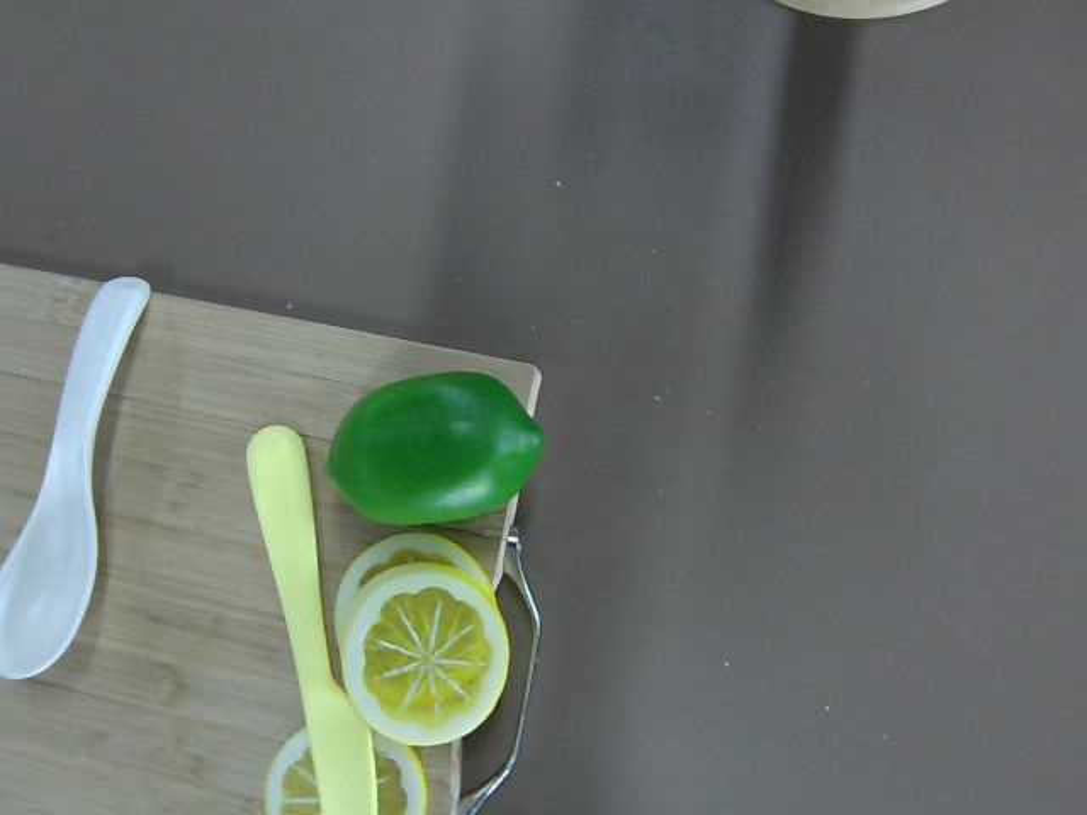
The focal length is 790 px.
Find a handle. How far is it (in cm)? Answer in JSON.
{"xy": [119, 304], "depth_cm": 29.1}
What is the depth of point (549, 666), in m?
0.30
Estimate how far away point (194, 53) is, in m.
0.32
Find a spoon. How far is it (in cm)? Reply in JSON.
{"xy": [46, 573], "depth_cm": 28.5}
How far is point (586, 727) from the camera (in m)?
0.30
